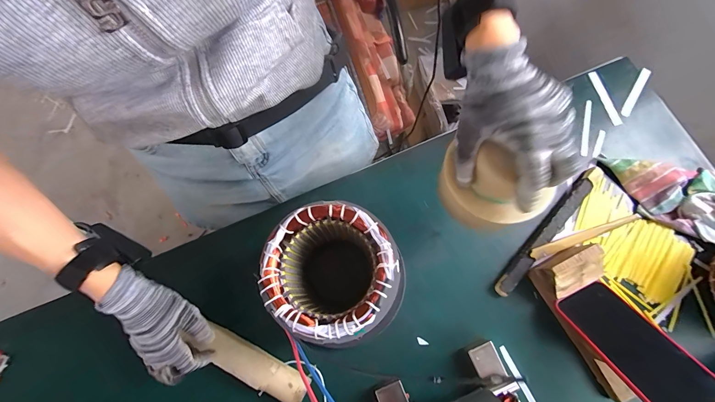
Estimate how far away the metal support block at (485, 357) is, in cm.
43.8
